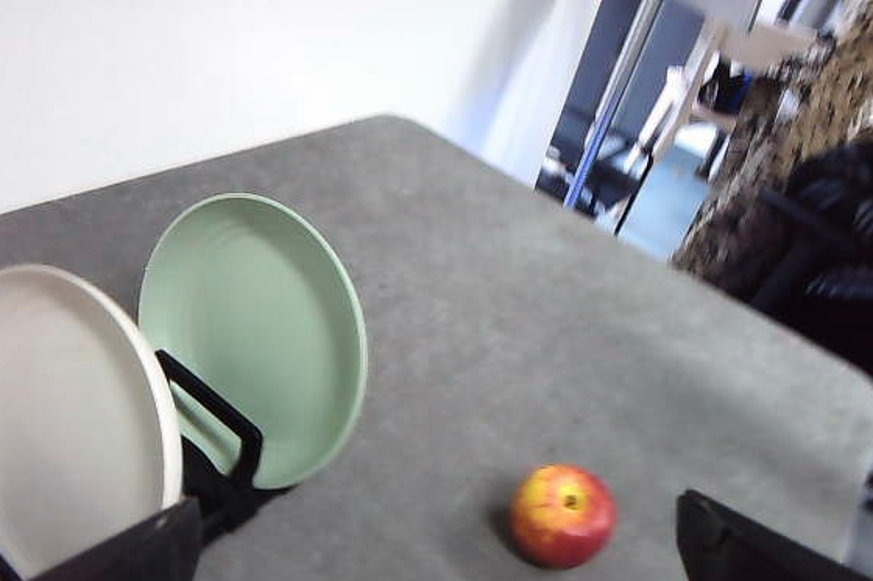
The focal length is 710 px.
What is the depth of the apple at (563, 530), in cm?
50.3
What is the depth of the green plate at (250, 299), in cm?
49.6
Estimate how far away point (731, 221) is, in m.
1.586
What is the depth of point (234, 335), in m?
0.513
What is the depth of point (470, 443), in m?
0.611
